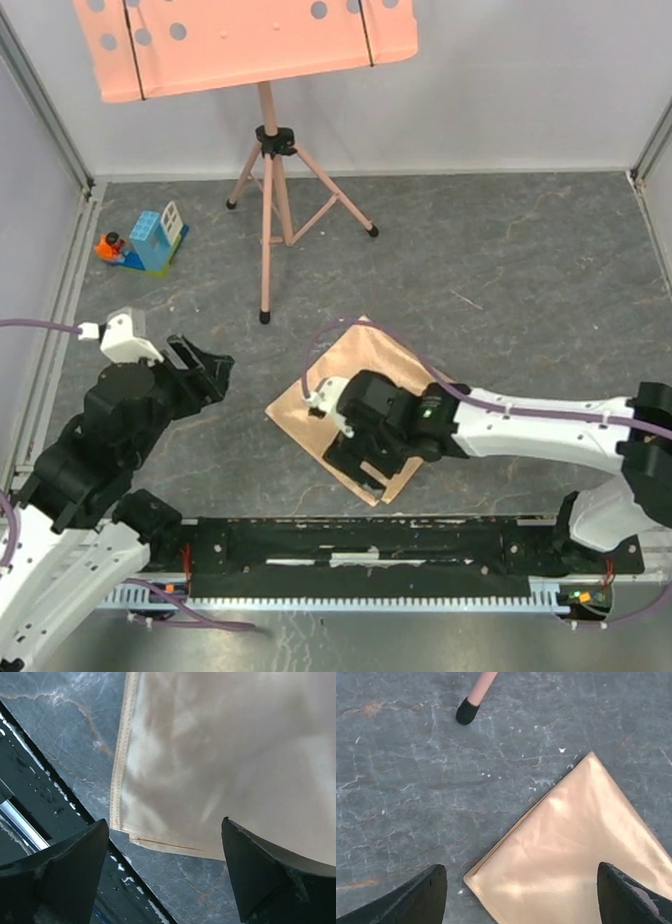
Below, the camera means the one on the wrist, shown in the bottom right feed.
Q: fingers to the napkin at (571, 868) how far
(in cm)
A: 27.6
